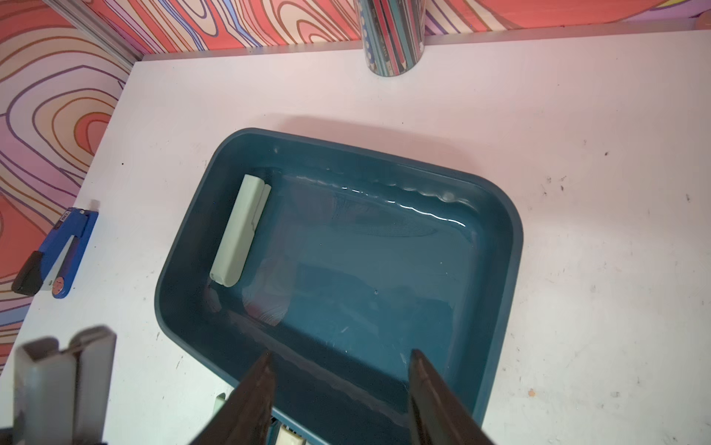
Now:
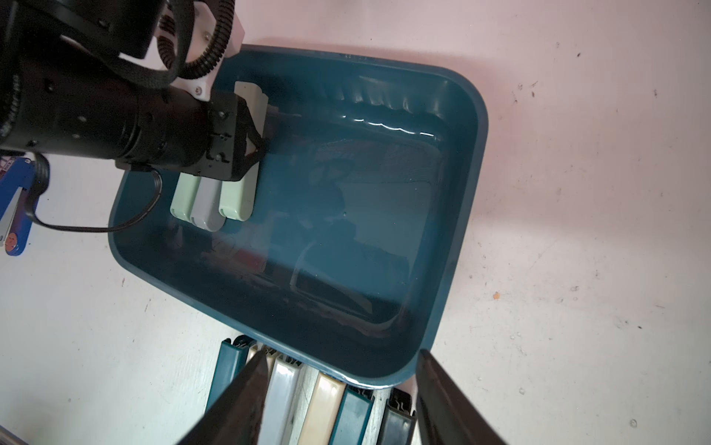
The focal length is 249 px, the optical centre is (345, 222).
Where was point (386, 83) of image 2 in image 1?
[421, 176]
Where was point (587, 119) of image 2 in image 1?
[618, 218]
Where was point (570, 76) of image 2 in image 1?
[598, 173]
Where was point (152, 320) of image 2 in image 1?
[182, 378]
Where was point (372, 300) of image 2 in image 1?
[402, 383]
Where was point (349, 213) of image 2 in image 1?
[380, 290]
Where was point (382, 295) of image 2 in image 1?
hidden
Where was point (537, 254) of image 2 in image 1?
[573, 353]
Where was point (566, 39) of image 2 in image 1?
[593, 138]
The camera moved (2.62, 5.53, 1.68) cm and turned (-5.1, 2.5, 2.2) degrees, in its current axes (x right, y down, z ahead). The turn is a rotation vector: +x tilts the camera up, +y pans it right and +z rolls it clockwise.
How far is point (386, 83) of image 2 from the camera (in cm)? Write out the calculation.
Same point in image 1: (421, 176)
Lens distortion: small, but non-square pixels can throw off triangulation
Depth by eye ~ 24.5 cm
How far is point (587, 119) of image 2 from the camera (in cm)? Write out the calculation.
Same point in image 1: (618, 218)
Lens distortion: small, but non-square pixels can throw off triangulation
Depth by eye ~ 23.9 cm
